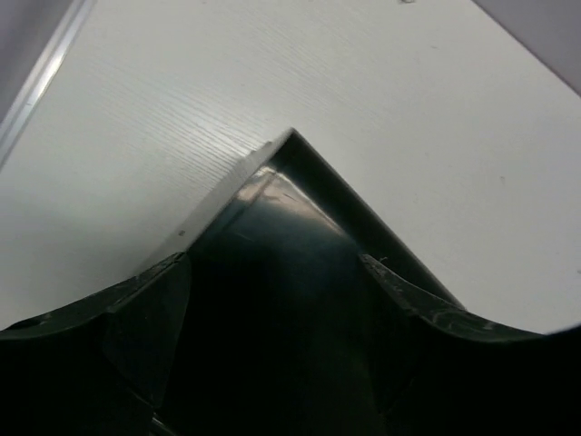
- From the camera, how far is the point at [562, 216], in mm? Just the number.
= 513
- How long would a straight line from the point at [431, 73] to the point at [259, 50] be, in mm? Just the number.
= 217
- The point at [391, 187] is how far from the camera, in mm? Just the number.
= 429
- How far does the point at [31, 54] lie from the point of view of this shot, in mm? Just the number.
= 318
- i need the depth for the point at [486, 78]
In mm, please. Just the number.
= 459
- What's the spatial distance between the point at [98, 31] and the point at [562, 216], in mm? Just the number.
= 631
